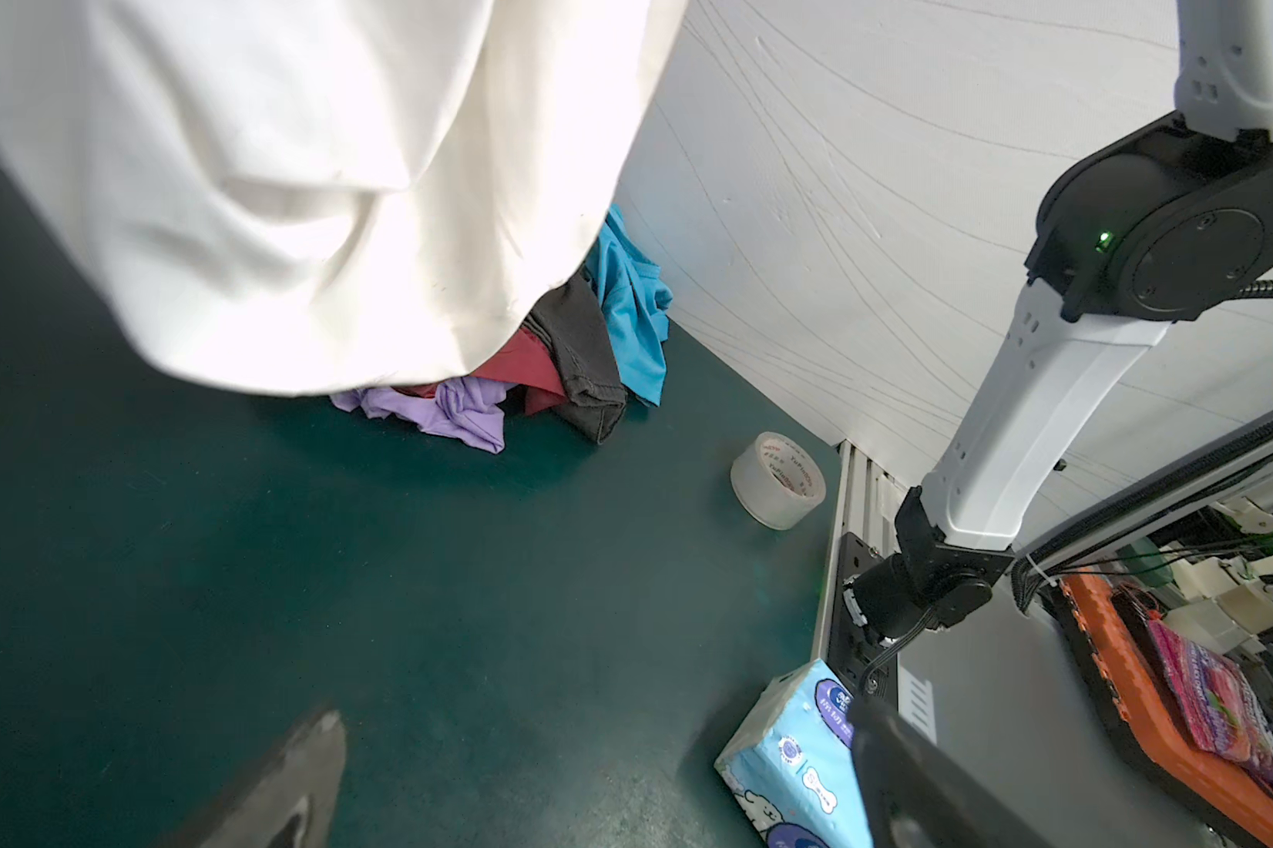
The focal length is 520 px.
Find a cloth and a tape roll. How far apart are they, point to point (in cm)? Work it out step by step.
Cloth: pixel (633, 291), depth ≈ 58.7 cm
Tape roll: pixel (797, 487), depth ≈ 61.8 cm
Offset in the image plane ≈ 28.9 cm
Depth offset = 61.8 - 58.7 = 3.1 cm
Total distance = √(offset in the image plane² + depth offset²) = √(28.9² + 3.1²) = 29.1 cm
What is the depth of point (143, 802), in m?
0.220
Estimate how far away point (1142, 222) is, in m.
0.261
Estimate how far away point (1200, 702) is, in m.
0.666
